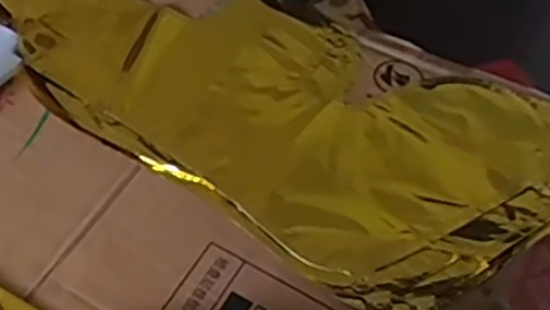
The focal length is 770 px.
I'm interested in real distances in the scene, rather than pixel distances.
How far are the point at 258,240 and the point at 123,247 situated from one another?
0.091 meters

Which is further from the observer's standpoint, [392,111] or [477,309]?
[392,111]

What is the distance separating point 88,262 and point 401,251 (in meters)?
0.208

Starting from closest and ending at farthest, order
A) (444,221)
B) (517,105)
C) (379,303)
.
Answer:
(379,303) < (444,221) < (517,105)

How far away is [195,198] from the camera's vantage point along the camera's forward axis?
1.736ft

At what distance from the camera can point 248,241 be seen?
20.30 inches

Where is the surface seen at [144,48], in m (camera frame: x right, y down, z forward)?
(-0.108, -0.088, 0.632)

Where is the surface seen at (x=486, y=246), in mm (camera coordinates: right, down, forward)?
(140, 62, 546)

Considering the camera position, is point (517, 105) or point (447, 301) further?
point (517, 105)

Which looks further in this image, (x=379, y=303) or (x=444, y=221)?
(x=444, y=221)

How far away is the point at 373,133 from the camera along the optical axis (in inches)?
23.62

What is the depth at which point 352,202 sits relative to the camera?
55.0 cm

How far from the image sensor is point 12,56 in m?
0.574

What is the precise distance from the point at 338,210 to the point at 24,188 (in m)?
0.221

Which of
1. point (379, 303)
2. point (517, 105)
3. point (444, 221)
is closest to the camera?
point (379, 303)

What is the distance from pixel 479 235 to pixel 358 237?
0.281 ft

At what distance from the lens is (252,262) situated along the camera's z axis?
50.8 centimetres

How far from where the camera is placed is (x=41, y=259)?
1.597ft

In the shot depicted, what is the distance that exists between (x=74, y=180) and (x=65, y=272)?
73 mm

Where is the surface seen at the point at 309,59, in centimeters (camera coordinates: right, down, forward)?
(2.6, -7.7, 63.5)

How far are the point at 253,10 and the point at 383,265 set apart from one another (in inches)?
9.92

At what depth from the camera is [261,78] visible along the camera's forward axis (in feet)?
2.058

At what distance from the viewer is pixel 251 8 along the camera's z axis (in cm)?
65.8
